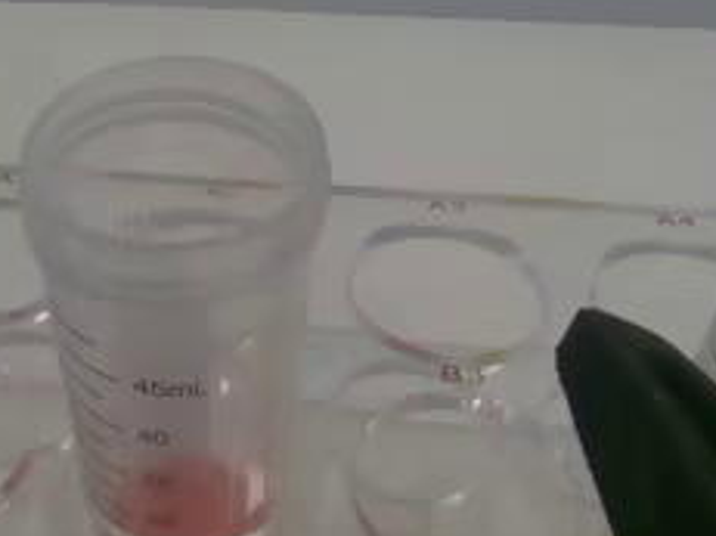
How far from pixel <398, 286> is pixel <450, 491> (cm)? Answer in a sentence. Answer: That's roughly 6.7 centimetres.
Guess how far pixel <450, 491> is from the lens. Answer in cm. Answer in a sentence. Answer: The depth is 21.7 centimetres.
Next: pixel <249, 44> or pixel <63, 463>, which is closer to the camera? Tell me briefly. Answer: Closer: pixel <63, 463>
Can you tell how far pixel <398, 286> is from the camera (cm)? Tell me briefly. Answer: Close to 26.9 centimetres.
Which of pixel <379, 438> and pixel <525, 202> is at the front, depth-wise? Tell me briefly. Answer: pixel <379, 438>
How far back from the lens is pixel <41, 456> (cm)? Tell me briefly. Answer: Depth: 21.0 centimetres.
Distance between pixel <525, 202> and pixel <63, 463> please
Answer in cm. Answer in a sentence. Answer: It comes to 15.2 centimetres.
